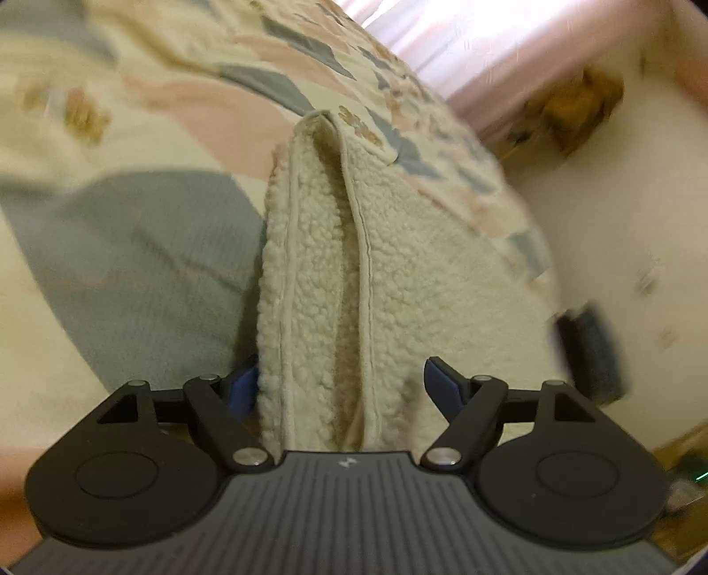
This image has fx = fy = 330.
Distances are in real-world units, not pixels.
What is the Euclidean distance between the spot at pixel (456,139) and the spot at pixel (523,406)? 1077 mm
For this image, is the spot at pixel (257,276) less than 370 mm away from the camera? (Y/N) Y
what depth is the spot at pixel (523,406) at 84 mm
what depth is the spot at pixel (594,484) at 41 mm
Which of these is closer to the viewer: the spot at pixel (456,139) or the spot at pixel (475,212)? the spot at pixel (475,212)
Kindly provide the distance between the spot at pixel (594,484) and the spot at pixel (257,276). 149 mm
How distant is the spot at pixel (144,89) from the spot at pixel (574,375)? 871 mm
